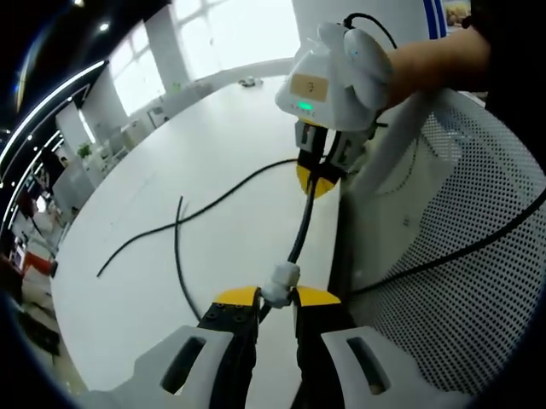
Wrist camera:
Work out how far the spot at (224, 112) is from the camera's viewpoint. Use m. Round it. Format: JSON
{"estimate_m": 0.79}

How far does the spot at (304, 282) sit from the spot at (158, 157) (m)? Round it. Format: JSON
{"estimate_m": 0.70}

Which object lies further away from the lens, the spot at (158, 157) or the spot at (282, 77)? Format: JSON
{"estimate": "spot at (282, 77)"}

